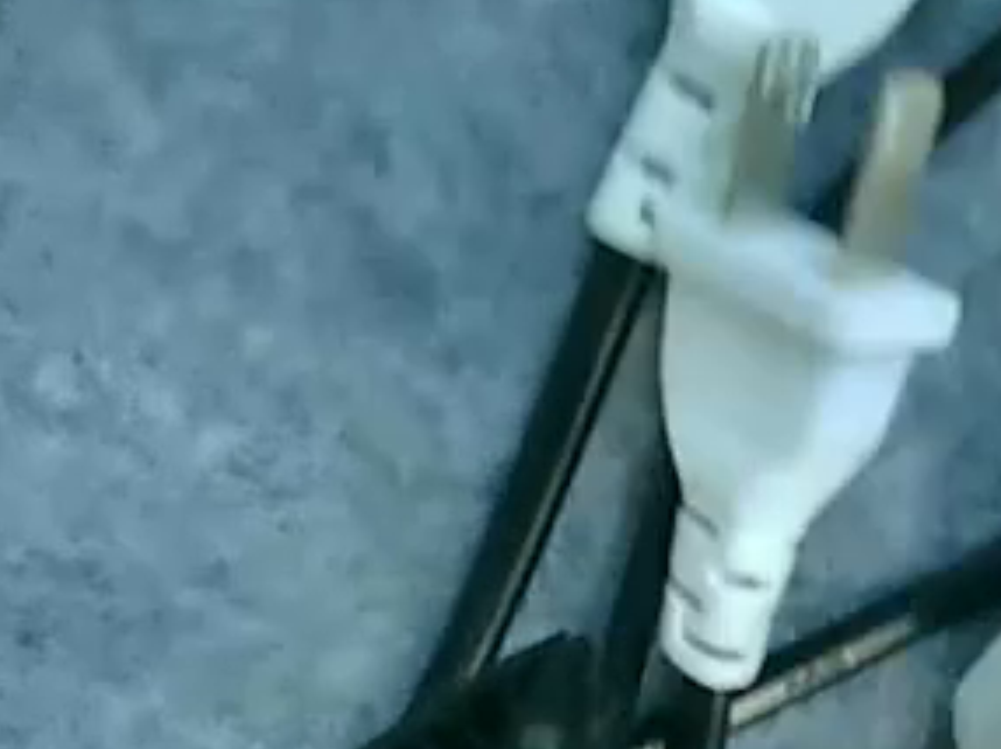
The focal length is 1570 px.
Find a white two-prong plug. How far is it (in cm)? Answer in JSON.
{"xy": [796, 334], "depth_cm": 12.2}
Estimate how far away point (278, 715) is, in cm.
14.8
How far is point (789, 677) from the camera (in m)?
0.146
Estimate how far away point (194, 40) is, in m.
0.130
